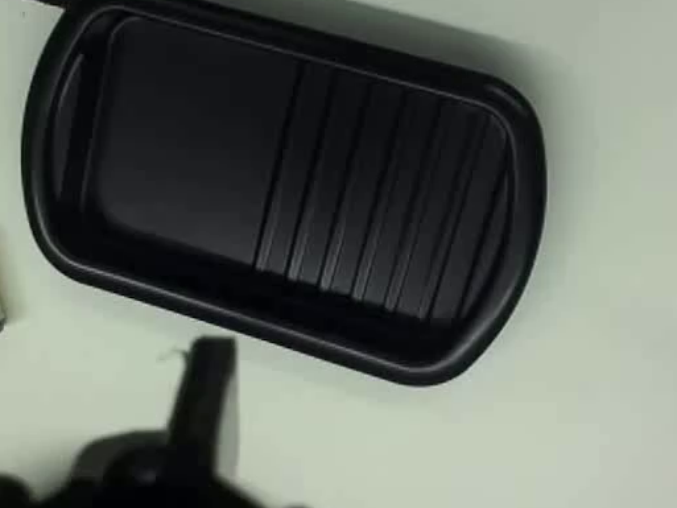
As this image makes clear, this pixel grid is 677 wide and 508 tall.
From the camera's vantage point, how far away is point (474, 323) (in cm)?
46.0

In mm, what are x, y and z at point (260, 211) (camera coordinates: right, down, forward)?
(-39, -21, 483)

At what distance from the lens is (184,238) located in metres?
0.496

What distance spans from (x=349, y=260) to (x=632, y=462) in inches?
6.82

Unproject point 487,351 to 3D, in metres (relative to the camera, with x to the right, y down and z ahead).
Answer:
(0.074, 0.049, 0.487)

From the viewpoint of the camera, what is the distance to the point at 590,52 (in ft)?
1.447

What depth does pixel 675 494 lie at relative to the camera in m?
0.487

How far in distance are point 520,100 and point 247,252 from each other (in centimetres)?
15.5

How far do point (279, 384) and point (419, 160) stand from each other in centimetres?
14.4

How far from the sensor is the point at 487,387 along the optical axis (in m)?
0.491

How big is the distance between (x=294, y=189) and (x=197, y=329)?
98 mm

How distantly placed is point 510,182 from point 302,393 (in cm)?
16.0

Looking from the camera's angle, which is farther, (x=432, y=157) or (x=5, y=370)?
(x=5, y=370)

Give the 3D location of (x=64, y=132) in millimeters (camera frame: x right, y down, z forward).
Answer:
(-137, -60, 477)

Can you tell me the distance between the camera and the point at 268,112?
1.543 feet

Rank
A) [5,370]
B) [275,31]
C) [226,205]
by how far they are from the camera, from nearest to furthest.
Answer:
[275,31] → [226,205] → [5,370]

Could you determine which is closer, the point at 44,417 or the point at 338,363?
the point at 338,363

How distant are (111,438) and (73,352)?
0.171ft

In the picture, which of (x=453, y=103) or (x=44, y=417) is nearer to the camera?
(x=453, y=103)

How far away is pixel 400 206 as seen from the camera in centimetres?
46.7

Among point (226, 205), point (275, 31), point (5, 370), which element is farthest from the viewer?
point (5, 370)

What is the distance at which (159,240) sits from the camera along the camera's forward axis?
0.499 meters

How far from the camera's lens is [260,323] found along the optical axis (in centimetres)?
46.6
